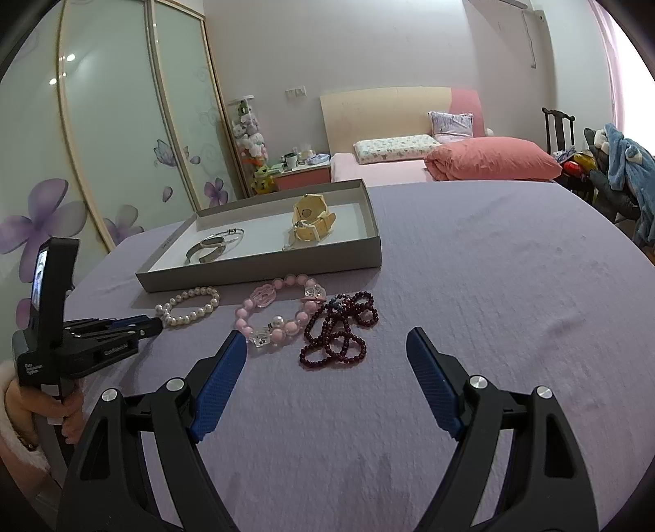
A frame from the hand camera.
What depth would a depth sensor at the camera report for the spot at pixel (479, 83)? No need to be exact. 63 inches
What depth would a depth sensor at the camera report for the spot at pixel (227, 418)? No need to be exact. 6 inches
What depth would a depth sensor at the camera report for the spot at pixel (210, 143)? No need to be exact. 67 inches
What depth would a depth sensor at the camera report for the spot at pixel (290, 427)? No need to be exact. 5 inches
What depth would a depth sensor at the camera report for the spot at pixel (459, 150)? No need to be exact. 40 inches
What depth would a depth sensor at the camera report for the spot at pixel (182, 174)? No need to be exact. 55 inches
